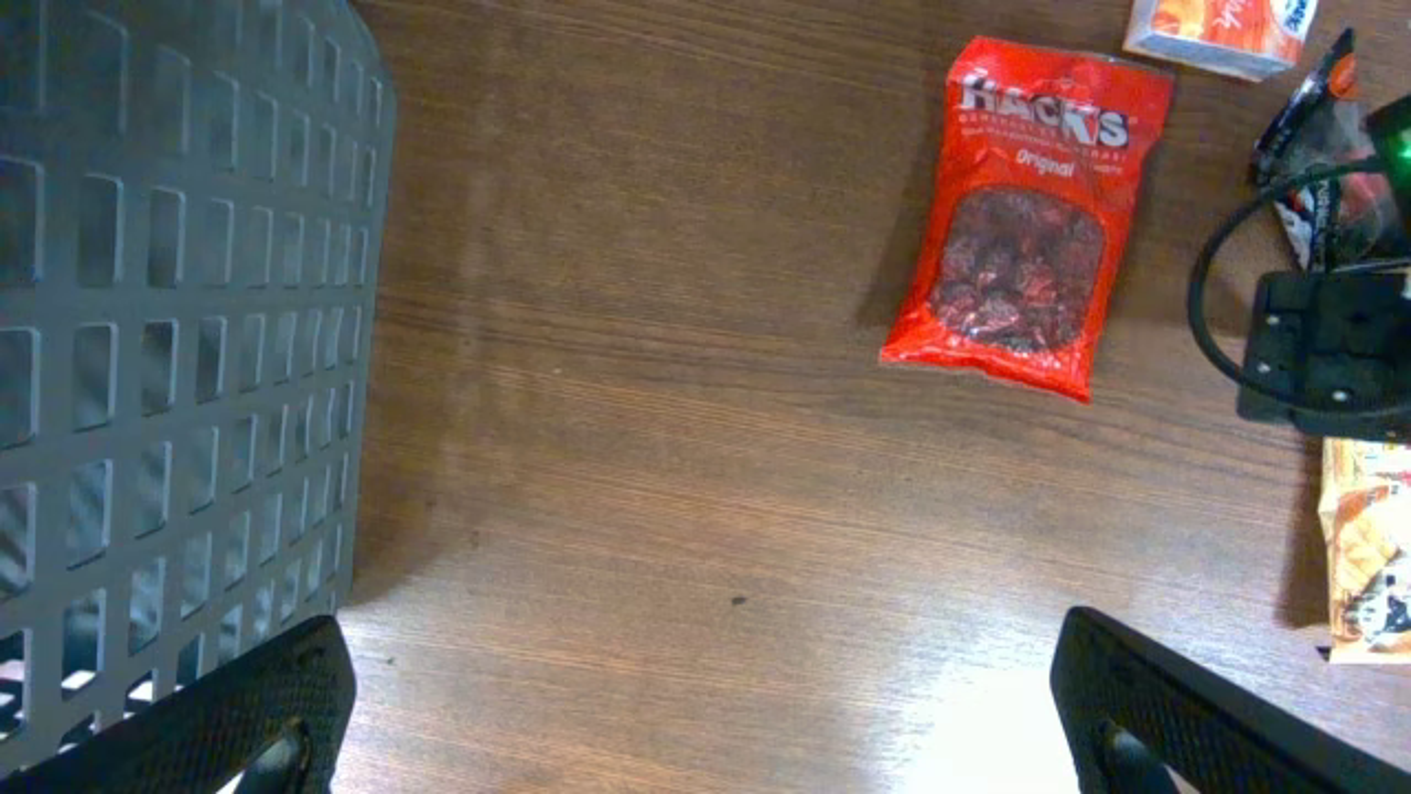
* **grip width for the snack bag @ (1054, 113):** 9 centimeters
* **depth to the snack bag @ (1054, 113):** 35 centimeters
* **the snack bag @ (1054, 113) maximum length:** 16 centimeters
